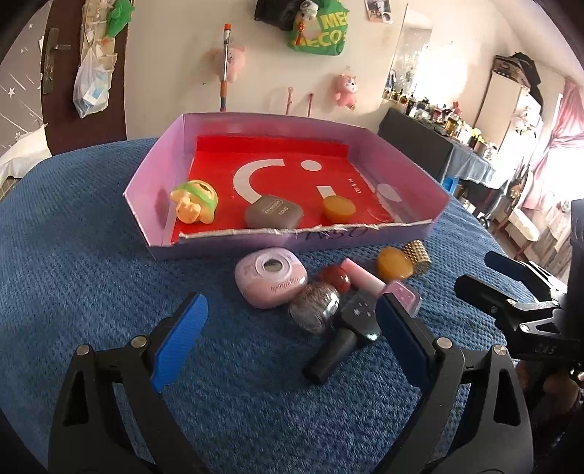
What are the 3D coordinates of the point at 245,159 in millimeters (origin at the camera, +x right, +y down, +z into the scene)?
(-66, -109, 320)

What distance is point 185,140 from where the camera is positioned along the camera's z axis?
0.975 ft

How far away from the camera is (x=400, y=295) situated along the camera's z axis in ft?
0.535

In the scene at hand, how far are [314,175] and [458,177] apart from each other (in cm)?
134.6

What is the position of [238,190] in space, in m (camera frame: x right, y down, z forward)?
(-0.061, -0.051, 0.261)

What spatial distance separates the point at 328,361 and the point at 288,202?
0.501 feet

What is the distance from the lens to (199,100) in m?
1.113

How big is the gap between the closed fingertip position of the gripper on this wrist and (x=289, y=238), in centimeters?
5.3

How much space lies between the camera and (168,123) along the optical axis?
1153 mm

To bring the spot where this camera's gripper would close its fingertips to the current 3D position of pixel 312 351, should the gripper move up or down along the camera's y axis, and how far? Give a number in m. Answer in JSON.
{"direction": "down", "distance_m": 0.046}

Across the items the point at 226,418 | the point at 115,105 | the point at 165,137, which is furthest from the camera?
the point at 115,105

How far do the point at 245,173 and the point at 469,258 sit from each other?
34.3cm

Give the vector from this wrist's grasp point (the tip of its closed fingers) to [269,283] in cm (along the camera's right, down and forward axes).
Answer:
(-1.3, 0.0, 1.8)

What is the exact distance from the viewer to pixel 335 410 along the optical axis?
107 millimetres

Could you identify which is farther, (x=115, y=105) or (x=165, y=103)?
(x=165, y=103)

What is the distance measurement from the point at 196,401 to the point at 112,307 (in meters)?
0.094

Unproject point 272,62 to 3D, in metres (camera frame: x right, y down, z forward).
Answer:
(-0.101, -1.008, 1.049)

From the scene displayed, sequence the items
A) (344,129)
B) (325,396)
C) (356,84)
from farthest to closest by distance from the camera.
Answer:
(356,84) → (344,129) → (325,396)

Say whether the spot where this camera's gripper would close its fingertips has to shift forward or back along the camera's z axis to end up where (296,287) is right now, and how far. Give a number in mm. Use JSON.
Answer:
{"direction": "forward", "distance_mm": 23}

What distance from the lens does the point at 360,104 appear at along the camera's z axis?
4.433 feet

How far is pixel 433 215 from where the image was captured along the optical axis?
0.240 meters

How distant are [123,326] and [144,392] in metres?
0.110

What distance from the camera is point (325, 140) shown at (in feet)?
1.175

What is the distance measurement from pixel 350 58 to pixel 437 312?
1.551m

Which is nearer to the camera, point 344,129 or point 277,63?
point 344,129

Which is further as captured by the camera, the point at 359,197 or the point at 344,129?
the point at 344,129

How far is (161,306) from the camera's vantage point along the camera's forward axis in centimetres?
13.9
